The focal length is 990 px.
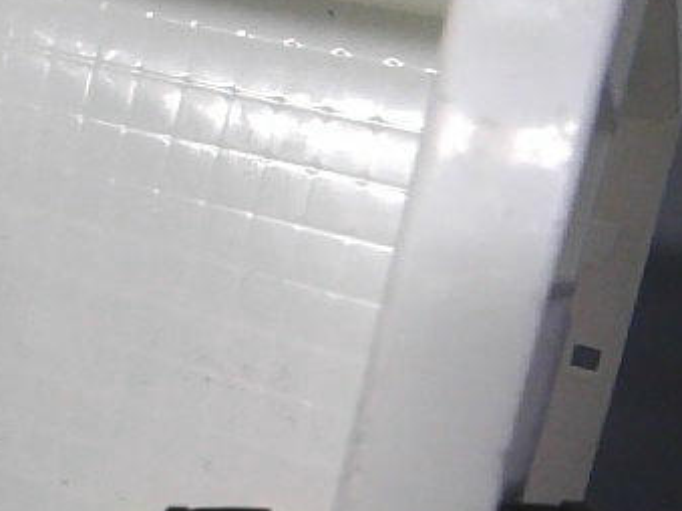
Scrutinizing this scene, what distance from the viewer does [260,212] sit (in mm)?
343

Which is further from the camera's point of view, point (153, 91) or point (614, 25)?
point (153, 91)

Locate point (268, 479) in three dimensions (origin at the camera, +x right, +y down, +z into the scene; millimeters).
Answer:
(-25, 76, 335)

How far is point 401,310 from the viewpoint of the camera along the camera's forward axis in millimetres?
94

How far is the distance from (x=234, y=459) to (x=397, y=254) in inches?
10.11

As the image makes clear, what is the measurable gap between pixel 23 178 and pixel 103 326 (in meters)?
0.064

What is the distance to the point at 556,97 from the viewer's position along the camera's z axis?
92mm

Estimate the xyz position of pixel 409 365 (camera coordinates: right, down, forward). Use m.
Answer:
(0.007, 0.010, 0.094)

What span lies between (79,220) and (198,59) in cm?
7.2

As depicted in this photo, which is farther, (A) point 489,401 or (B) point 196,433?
(B) point 196,433

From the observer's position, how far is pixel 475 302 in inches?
3.63

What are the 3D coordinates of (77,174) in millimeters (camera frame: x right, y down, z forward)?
(-94, -29, 363)

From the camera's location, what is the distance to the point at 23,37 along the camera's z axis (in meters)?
0.374

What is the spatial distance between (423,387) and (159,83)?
0.279 m

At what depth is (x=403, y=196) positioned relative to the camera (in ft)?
1.086

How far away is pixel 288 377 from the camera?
34.0 cm

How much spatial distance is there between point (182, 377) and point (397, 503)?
262mm

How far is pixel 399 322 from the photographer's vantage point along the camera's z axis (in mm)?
94

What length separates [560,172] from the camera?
0.092 metres

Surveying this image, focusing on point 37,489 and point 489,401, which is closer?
point 489,401
